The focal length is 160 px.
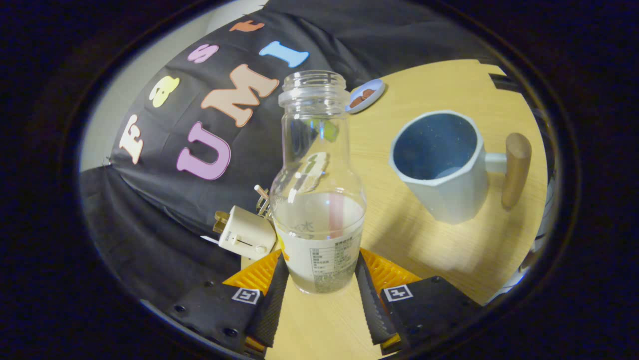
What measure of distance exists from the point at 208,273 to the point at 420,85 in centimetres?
113.0

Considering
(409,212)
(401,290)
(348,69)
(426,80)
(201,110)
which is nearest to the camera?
(401,290)

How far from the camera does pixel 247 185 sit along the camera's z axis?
0.81 meters

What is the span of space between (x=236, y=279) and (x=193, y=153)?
88.3 cm

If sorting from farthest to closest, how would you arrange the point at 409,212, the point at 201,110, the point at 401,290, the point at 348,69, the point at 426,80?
the point at 348,69 > the point at 201,110 > the point at 426,80 > the point at 409,212 > the point at 401,290

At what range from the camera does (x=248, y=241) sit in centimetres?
39.0

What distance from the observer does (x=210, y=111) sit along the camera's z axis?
612mm

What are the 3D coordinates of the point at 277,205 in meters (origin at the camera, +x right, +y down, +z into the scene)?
(-0.027, 0.012, 0.090)

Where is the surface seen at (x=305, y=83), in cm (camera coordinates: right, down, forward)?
(-1.0, -6.6, 7.4)

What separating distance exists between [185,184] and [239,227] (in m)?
0.62

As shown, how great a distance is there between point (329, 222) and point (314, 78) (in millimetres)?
93

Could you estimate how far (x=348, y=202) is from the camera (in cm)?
8.8

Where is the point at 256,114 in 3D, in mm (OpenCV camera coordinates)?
(-347, -418, 709)

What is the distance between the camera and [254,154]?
0.77 m

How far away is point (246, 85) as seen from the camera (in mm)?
631

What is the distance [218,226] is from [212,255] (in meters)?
0.37

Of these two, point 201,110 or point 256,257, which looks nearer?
point 256,257

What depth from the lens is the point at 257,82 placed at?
25.36 inches

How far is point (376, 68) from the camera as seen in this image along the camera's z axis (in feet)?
2.52

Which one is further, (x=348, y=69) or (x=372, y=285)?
(x=348, y=69)

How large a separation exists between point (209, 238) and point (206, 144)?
583 millimetres

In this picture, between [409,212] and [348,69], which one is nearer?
[409,212]

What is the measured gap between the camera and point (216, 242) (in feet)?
2.43
